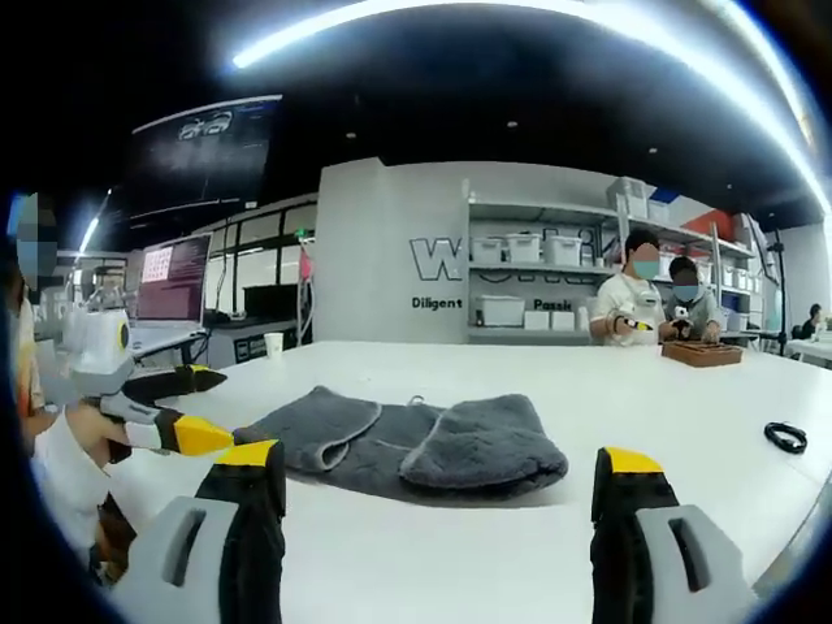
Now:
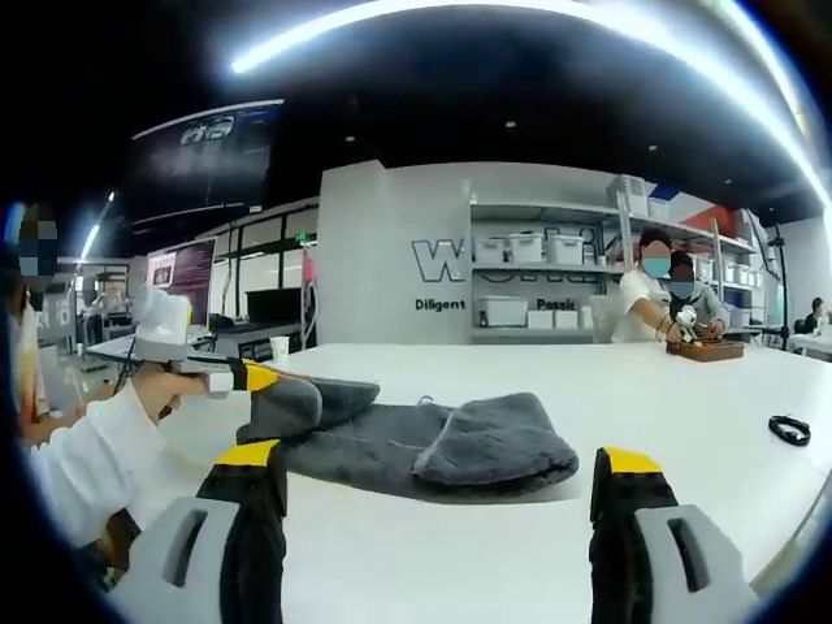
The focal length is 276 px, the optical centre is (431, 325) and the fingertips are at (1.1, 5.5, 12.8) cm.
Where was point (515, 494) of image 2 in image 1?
[503, 498]
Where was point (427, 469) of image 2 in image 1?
[413, 471]
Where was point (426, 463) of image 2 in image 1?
[413, 465]
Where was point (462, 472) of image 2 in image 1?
[448, 475]
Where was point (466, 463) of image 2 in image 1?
[453, 466]
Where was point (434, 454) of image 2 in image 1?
[422, 455]
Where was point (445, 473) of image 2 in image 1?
[431, 476]
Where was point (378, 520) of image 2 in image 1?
[365, 522]
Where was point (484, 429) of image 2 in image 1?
[472, 431]
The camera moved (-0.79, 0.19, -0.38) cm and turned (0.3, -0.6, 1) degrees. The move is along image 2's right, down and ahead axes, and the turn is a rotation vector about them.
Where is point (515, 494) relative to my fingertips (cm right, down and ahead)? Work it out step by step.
Same point in image 1: (503, 498)
Lens distortion: too large to triangulate
Estimated depth ≈ 22.5 cm
Right of the camera ≈ 8.3 cm
Down from the camera ≈ 16.7 cm
From the fingertips = (right, down, depth) − fingertips = (8.3, 16.7, 22.5) − (1.1, 5.5, 12.8) = (7.2, 11.2, 9.7) cm
Would closing now pinch that exact spot? no
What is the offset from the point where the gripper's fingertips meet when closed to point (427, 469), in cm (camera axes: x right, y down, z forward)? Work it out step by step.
Same point in image 1: (413, 471)
Lens distortion: small
With the camera's turn undone = (413, 471) rotated by (-0.3, 0.6, -1) degrees = (418, 473)
Disparity in x = 418 − 427 = -9 px, too small to triangulate
Estimated depth ≈ 24.2 cm
Right of the camera ≈ -0.4 cm
Down from the camera ≈ 14.1 cm
From the fingertips = (right, down, depth) − fingertips = (-0.4, 14.1, 24.2) − (1.1, 5.5, 12.8) = (-1.5, 8.6, 11.4) cm
Would closing now pinch that exact spot? no
